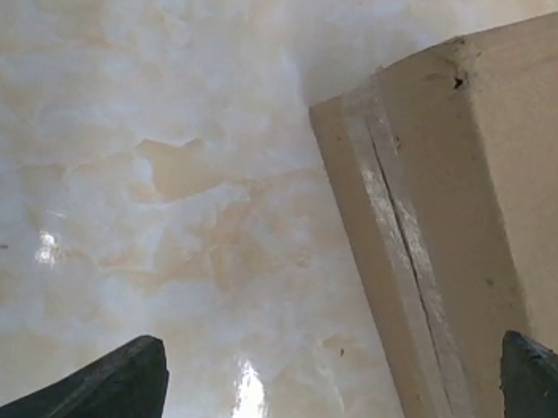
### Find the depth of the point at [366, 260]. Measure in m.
Maybe 0.319 meters.

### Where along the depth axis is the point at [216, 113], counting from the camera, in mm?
It's about 311 millimeters away.

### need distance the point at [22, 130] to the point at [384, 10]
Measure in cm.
Close to 20.0 centimeters.

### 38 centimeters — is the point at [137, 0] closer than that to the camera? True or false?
True

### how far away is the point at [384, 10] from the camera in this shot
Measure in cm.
About 35.2 centimeters.

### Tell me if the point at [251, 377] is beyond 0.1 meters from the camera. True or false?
True

